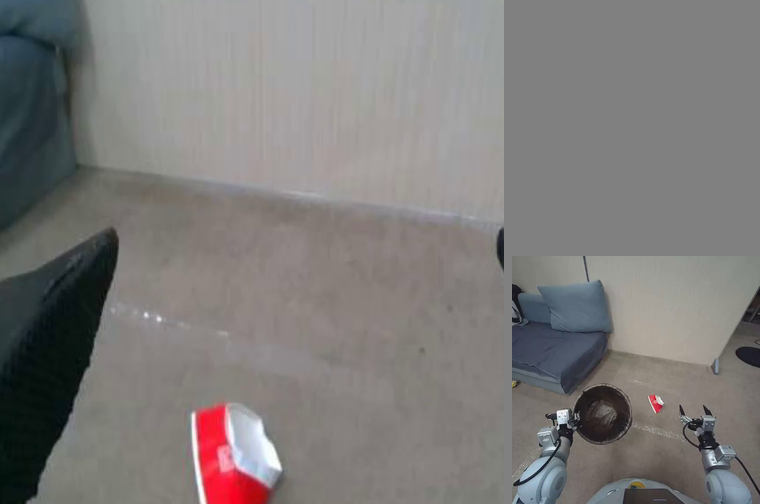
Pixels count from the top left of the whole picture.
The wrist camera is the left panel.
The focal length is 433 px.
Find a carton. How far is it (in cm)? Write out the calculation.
Position in the image: (233, 459)
Endpoints: (195, 467), (278, 457)
Apparent size = sqrt((278 - 195)^2 + (467 - 457)^2) = 84 px
Actual size ≈ 10.8 cm
Depth = focal length * actual size / apparent size = 433 * 10.8 / 84 = 55.7 cm
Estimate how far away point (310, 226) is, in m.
1.013
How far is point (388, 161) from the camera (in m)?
1.018
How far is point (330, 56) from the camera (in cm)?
95.9
